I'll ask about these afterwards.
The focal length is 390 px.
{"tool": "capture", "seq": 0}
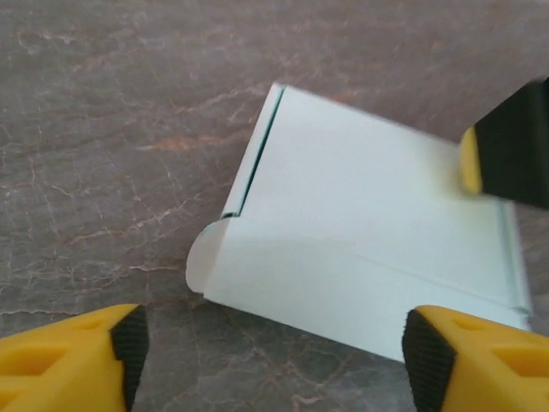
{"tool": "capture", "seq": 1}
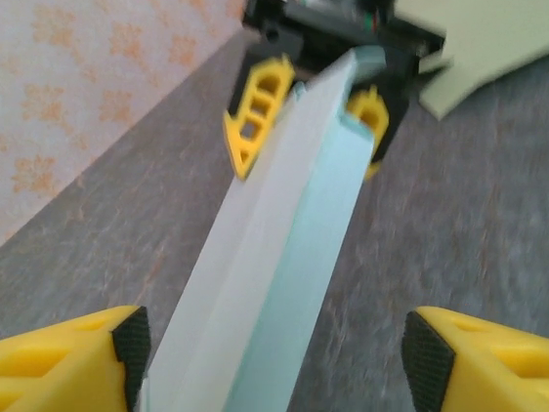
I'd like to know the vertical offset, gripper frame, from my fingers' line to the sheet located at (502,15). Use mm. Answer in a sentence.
On the wrist cam picture, the sheet located at (502,15) is away from where the fingers aim, vertically, by 56 millimetres up.
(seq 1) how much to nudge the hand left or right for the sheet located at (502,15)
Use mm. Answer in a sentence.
Compared with the fingertips, the sheet located at (502,15) sits off to the side by 218 millimetres right.
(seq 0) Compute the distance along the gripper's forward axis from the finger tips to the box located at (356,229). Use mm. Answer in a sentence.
The axial distance from the jaws to the box located at (356,229) is 94 millimetres.
